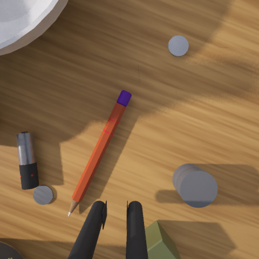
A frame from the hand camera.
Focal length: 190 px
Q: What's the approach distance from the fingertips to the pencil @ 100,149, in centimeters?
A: 1.8 centimeters
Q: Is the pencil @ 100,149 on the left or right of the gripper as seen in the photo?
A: Left
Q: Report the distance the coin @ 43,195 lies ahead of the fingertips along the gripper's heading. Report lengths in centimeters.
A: 2.5 centimeters
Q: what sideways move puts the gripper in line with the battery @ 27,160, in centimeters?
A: 8.0 centimeters to the left
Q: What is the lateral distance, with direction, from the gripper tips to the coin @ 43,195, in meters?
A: 0.072 meters to the left
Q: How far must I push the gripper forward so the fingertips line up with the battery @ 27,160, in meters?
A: 0.013 meters
